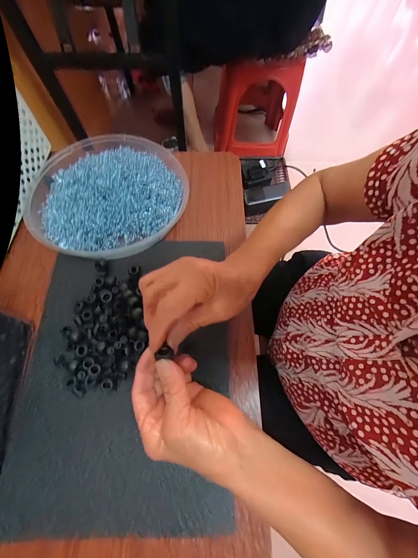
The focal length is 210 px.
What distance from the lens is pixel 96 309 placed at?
278mm

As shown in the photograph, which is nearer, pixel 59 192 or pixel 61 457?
pixel 61 457

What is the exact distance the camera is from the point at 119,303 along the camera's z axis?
0.925 ft

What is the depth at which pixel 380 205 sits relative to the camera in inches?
9.01

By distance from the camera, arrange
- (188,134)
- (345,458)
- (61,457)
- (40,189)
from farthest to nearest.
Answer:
(188,134)
(40,189)
(345,458)
(61,457)

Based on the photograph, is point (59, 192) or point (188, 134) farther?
point (188, 134)

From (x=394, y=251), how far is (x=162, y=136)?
181.3 centimetres

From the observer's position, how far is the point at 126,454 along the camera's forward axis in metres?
0.24

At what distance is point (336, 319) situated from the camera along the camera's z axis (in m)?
0.26

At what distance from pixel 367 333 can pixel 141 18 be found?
105.6 cm

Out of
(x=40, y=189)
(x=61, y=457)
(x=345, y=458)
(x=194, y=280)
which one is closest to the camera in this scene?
(x=194, y=280)

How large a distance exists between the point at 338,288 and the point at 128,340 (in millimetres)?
269

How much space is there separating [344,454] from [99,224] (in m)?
0.46

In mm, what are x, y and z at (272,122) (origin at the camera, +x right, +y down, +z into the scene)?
(338, -834, 1148)

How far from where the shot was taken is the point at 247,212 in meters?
0.60

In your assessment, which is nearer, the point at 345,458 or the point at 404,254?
the point at 404,254

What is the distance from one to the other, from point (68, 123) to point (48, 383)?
85.5cm

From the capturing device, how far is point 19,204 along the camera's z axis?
1.100 feet

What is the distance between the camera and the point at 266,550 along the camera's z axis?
0.729 feet

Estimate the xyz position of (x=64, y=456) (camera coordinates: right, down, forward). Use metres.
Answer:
(-0.164, 0.201, 0.243)

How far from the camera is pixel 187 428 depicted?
172 millimetres

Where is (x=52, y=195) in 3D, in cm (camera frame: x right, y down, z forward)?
(-23.5, -12.5, 32.2)

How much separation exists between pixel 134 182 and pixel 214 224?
0.14 m
